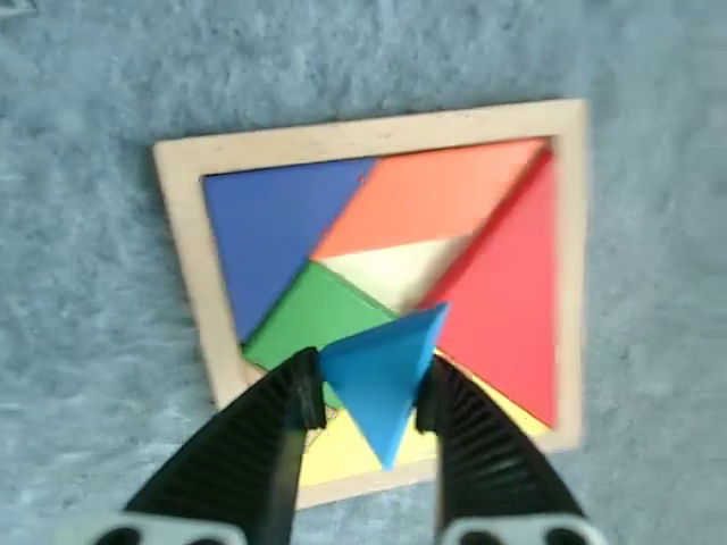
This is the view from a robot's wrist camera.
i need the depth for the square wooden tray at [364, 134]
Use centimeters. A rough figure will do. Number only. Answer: 15
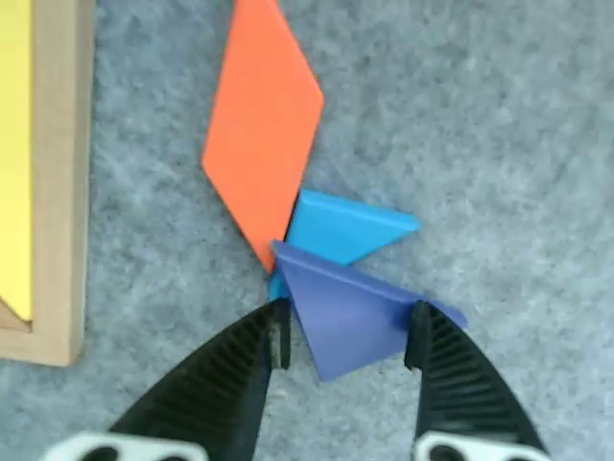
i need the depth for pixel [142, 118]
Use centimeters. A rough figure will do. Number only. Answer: 11
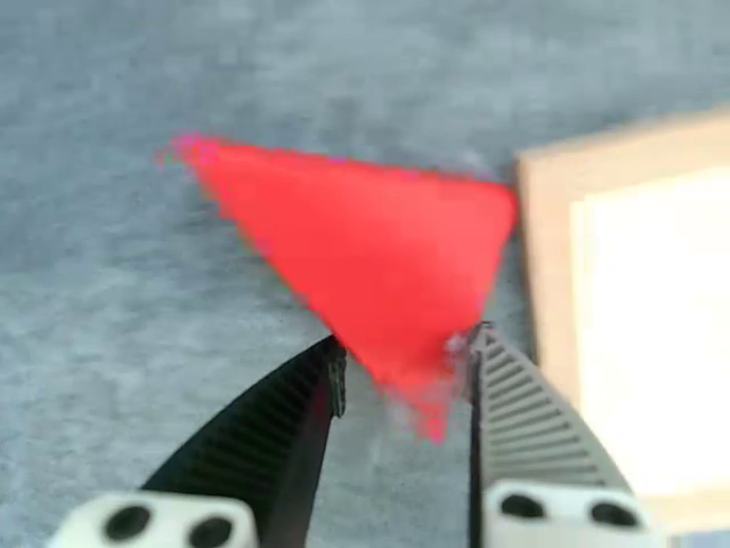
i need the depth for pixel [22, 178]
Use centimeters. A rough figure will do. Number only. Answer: 12
